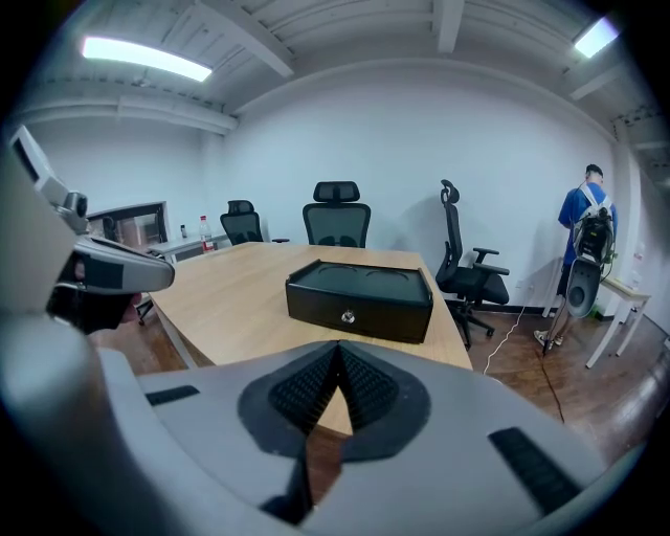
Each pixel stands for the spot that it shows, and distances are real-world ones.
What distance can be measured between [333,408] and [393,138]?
5.918ft

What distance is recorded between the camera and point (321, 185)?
3.757 ft

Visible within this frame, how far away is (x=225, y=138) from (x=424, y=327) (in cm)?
343.2

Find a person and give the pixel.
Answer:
(586, 251)

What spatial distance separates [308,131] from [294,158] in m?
0.35

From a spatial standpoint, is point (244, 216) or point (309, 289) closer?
point (309, 289)

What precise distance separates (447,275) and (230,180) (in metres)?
3.07

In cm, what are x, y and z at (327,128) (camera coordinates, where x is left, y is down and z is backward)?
(9.4, -146.4, -137.5)

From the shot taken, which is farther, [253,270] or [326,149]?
[326,149]

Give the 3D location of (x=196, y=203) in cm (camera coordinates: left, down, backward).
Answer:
(237.9, -104.6, -206.6)

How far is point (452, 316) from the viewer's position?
3.897 ft

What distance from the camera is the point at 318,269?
0.34 meters

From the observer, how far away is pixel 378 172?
1364 mm

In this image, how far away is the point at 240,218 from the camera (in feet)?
5.31

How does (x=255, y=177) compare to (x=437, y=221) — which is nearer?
(x=437, y=221)

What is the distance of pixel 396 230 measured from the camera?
1.47 meters

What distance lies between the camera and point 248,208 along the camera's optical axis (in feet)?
5.60

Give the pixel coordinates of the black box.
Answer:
[359,298]

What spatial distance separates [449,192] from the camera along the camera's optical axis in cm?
103.1
